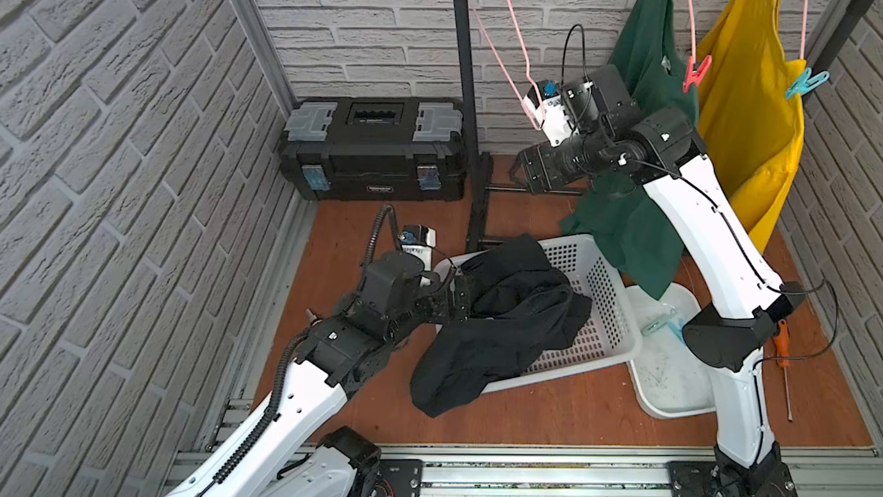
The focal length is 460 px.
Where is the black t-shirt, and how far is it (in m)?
(513, 293), 0.885 m
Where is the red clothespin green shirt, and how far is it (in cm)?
(696, 77), 57.2 cm
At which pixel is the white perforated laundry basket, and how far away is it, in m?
(607, 332), 0.903 m
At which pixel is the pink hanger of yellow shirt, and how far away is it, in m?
(802, 31), 0.607 m
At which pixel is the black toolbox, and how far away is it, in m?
(377, 149), 1.007 m
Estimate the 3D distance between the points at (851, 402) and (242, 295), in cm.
120.6
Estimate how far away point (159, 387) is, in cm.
73.4
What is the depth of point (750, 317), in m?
0.494
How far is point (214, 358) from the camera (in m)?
0.874
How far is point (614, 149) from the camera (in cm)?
51.3
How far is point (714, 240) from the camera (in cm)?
49.6
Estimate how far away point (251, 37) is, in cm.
97.0
